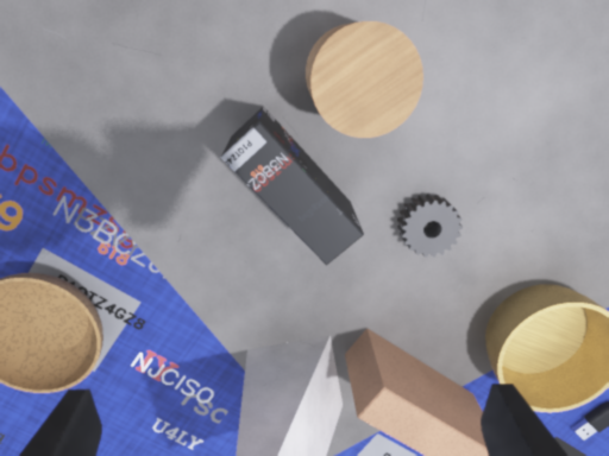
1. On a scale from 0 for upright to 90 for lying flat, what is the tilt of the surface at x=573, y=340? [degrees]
90
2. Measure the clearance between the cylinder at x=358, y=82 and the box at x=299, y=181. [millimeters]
23
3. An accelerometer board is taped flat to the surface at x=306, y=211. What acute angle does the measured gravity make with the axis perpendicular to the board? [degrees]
0
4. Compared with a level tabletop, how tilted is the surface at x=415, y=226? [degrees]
0
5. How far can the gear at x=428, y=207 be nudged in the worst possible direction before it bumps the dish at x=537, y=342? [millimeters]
59
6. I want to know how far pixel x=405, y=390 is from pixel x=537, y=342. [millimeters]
115
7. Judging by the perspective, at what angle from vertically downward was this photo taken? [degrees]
21
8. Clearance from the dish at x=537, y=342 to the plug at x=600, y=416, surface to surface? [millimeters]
50
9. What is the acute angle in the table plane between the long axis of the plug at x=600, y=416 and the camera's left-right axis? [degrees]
45
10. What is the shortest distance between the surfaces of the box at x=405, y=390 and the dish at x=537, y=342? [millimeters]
23
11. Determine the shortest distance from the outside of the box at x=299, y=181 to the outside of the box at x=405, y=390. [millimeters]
80
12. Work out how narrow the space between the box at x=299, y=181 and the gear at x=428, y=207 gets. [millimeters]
31
